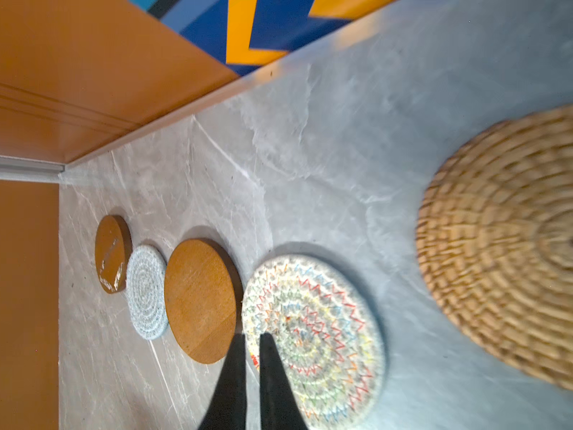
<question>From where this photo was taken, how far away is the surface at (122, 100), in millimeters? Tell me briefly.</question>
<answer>From where the picture was taken, the surface at (122, 100) is about 264 mm away.</answer>
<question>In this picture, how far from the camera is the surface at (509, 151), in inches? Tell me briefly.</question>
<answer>The surface at (509, 151) sits 5 in from the camera.</answer>
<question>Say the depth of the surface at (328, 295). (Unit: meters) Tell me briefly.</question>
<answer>Relative to the camera, the surface at (328, 295) sits at a depth of 0.16 m.</answer>
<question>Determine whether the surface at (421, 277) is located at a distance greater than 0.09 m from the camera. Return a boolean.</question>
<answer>true</answer>
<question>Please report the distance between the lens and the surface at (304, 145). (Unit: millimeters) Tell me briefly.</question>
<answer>From the viewpoint of this photo, the surface at (304, 145) is 177 mm away.</answer>
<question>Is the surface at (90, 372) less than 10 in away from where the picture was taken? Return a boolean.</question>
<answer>false</answer>
